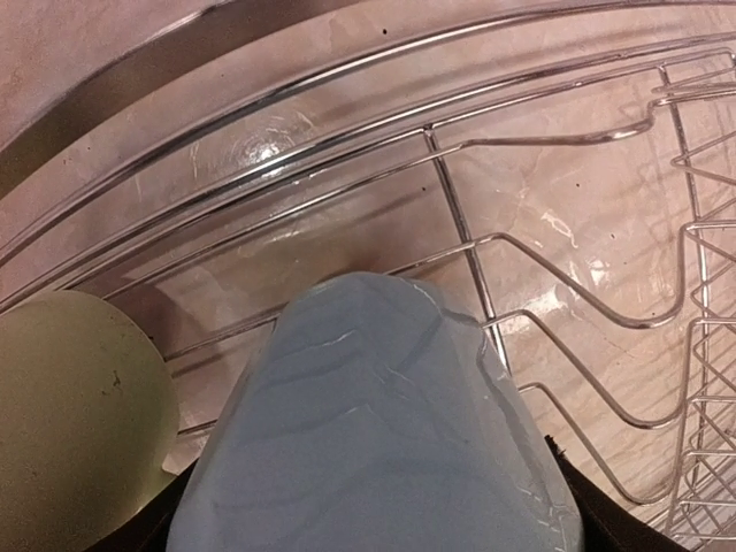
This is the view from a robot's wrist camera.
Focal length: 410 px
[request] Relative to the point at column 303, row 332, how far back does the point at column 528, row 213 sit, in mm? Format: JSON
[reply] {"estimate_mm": 64}
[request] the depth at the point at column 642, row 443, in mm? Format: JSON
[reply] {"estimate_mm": 193}
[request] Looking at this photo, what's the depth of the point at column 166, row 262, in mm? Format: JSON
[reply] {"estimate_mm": 152}
